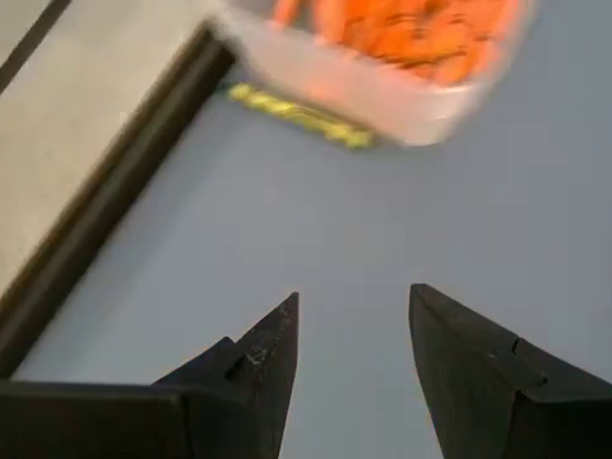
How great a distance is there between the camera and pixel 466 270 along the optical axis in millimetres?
195

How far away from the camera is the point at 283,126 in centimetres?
22.5

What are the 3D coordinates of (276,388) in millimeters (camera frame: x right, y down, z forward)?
(-5, 28, 73)

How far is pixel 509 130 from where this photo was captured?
0.207 m

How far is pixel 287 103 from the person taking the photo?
0.736 feet

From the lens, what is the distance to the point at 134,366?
0.206 meters

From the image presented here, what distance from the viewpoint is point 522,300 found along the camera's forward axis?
18.8 centimetres

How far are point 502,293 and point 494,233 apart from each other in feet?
0.094

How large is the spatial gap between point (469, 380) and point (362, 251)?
13.4 cm

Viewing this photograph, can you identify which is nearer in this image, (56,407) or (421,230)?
(56,407)

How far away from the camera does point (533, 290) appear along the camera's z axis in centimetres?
18.9

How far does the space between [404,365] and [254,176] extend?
0.396 ft

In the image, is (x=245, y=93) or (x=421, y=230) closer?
(x=421, y=230)

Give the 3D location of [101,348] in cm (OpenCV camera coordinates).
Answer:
(-10.5, 6.1, 21.0)

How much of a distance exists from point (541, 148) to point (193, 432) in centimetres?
21.7

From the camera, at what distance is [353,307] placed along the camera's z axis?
0.198 meters

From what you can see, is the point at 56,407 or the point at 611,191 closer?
the point at 56,407

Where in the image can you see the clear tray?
(406, 110)
